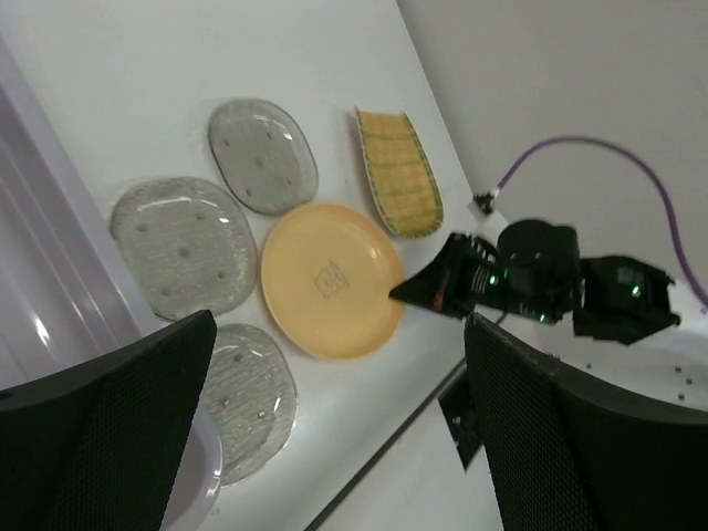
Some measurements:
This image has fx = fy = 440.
<question>What's the distance from my viewpoint to the table at <167, 68> in centimeters? Leave out the unit.</question>
<answer>47.2</answer>
<question>What's the distance from my viewpoint to the surface at <157, 52> in centimeters? Leave out the unit.</question>
<answer>46.8</answer>
<question>What's the distance from my viewpoint to the surface at <520, 144> in centimeters? Leave out the unit.</question>
<answer>82.4</answer>
